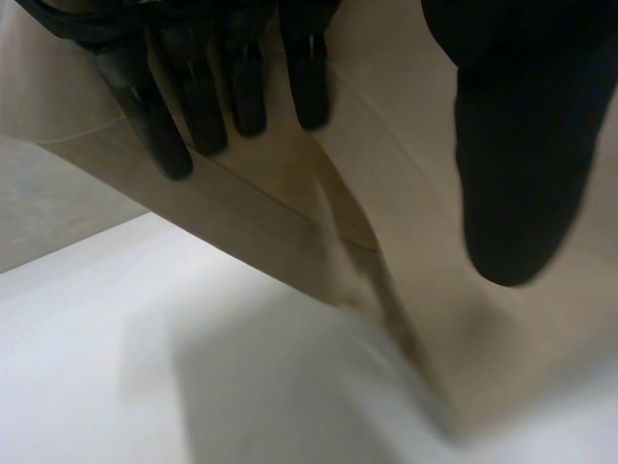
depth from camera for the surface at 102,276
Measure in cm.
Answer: 38.2 centimeters
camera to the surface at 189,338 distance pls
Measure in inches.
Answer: 9.1 inches
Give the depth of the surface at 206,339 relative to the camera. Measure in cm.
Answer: 22.7 centimeters
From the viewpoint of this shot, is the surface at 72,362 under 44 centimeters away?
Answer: yep
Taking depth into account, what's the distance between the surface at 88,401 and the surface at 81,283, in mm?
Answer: 216 millimeters
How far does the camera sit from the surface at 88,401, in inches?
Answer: 8.0 inches
